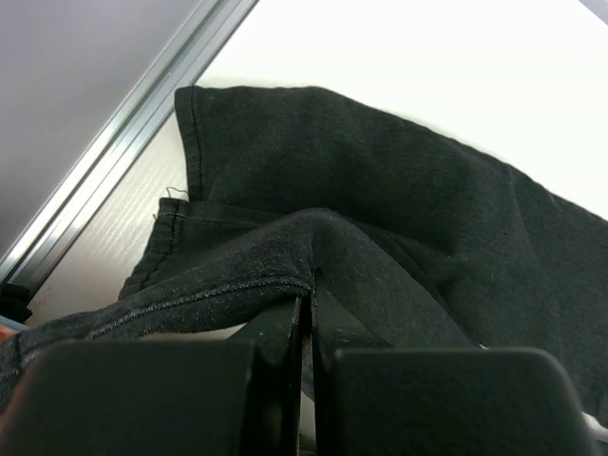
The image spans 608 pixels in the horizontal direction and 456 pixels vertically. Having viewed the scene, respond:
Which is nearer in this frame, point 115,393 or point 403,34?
point 115,393

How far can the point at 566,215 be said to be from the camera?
0.332m

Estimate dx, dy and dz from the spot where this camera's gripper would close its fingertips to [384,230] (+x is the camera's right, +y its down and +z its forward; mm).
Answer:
(62, -18, 153)

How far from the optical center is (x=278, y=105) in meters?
0.297

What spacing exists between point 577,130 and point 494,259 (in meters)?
0.154

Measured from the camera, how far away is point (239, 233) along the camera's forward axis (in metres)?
0.285

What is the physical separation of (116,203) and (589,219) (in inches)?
16.22

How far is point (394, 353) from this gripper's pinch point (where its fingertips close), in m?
0.116

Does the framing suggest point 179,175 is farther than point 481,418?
Yes

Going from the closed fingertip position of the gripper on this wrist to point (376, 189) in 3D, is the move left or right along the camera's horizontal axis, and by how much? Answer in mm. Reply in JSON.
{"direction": "right", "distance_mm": 56}

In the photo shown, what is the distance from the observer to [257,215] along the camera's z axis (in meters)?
0.290

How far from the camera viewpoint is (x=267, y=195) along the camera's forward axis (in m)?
0.291

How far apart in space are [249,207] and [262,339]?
21.6 centimetres

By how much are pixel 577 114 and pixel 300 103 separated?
0.256m

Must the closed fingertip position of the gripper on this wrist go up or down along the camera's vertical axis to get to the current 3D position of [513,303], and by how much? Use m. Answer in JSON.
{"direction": "down", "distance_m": 0.043}

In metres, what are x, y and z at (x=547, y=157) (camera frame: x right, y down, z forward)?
(0.217, -0.066, 0.335)

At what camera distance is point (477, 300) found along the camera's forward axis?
0.298 m

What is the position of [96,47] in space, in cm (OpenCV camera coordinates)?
(-15.4, -13.1, 26.6)

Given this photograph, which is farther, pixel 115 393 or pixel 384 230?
pixel 384 230

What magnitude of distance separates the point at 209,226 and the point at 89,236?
3.99 inches

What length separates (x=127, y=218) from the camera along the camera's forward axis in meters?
0.299

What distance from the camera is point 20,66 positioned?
0.222m

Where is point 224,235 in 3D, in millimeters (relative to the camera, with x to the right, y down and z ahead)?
(-64, 4, 284)

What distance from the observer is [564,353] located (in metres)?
0.322

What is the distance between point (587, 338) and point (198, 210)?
354mm
